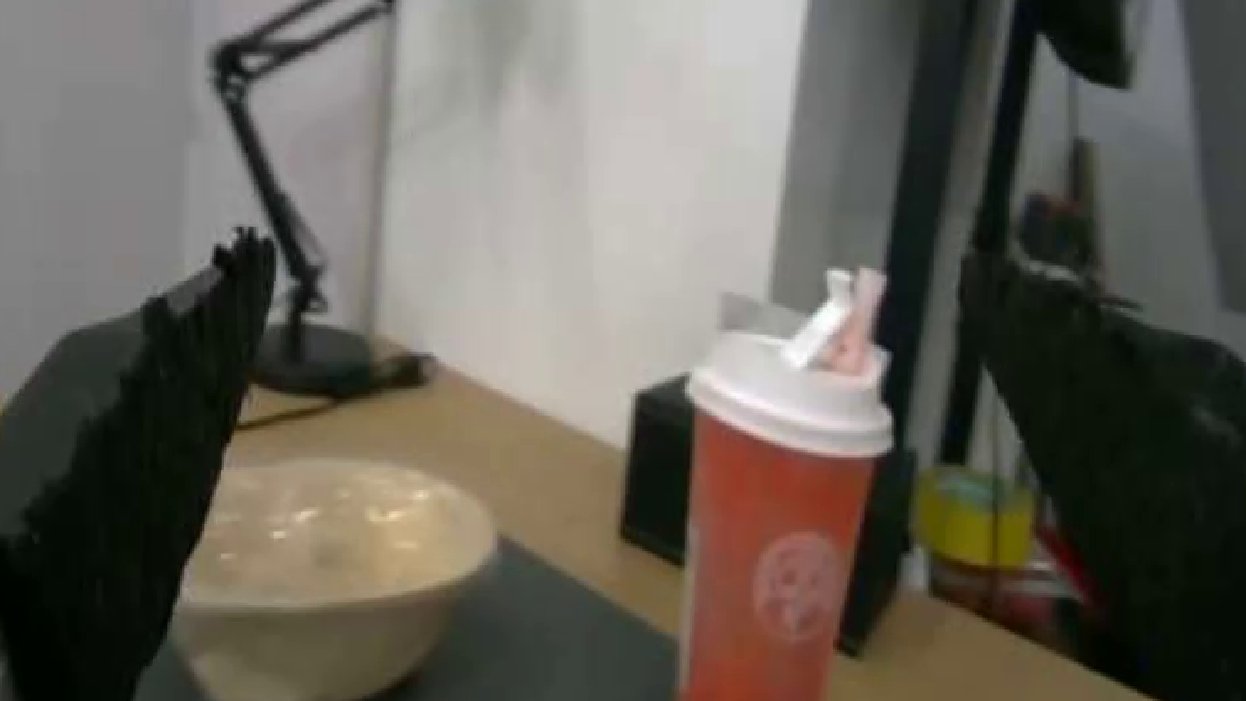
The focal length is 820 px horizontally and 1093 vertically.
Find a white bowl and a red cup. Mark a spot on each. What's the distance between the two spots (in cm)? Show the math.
White bowl: pixel (327, 573), depth ≈ 50.9 cm
Red cup: pixel (788, 438), depth ≈ 33.2 cm
Difference across the image ≈ 25.3 cm
Depth difference = 50.9 - 33.2 = 17.7 cm
Straight-line distance = √(difference across the image² + depth difference²) = √(25.3² + 17.7²) = 30.9 cm
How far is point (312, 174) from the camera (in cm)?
109.6
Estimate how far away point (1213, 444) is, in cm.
8.2
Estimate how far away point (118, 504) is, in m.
0.085
